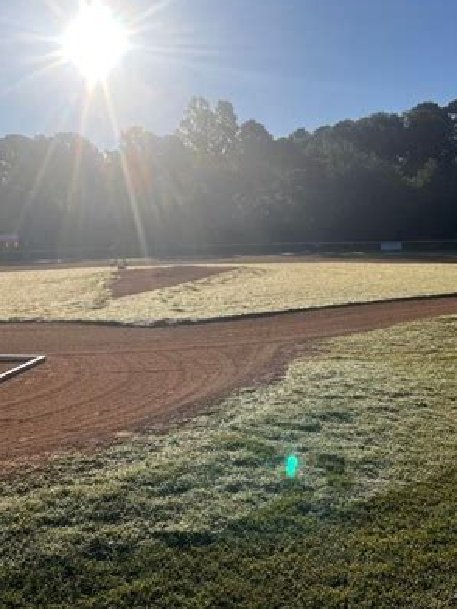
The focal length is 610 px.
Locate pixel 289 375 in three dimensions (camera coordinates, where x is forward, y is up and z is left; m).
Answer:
(6.75, -0.76, -0.66)

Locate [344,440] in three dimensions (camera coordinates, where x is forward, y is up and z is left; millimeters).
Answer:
(4638, -989, -845)

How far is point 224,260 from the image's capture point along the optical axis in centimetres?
3419

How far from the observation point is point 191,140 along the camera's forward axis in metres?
72.2

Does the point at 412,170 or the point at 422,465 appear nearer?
the point at 422,465

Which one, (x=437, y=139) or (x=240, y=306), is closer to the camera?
(x=240, y=306)

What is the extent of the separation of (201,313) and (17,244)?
38.5 m

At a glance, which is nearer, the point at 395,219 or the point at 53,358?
the point at 53,358

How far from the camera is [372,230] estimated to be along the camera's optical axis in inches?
2032

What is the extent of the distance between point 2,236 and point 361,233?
95.1ft

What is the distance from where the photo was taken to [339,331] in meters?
9.76

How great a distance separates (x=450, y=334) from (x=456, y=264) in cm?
1789

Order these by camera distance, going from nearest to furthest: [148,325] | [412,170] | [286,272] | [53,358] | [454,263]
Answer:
[53,358] < [148,325] < [286,272] < [454,263] < [412,170]

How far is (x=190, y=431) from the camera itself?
4.76 metres

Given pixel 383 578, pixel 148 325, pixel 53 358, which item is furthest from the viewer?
pixel 148 325

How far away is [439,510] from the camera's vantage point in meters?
3.49

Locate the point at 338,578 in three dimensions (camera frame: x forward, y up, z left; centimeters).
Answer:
(279, -118, -47)

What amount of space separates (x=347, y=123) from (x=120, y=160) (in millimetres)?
34357

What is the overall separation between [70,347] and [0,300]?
657 centimetres

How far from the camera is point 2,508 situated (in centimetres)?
335

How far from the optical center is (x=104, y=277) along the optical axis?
66.3 ft

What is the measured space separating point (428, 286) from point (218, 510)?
538 inches

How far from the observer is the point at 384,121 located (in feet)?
248
